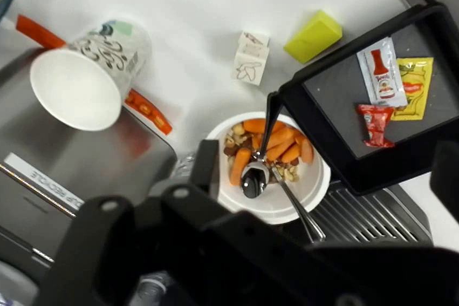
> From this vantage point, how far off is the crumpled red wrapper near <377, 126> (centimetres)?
roughly 43.9 centimetres
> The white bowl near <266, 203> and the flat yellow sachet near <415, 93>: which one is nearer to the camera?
the flat yellow sachet
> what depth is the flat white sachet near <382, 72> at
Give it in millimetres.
roughly 412 millimetres
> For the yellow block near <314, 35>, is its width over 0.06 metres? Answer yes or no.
no
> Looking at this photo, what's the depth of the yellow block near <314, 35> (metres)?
roughly 0.407 metres
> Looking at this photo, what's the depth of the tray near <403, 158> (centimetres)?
roughly 45.2 centimetres
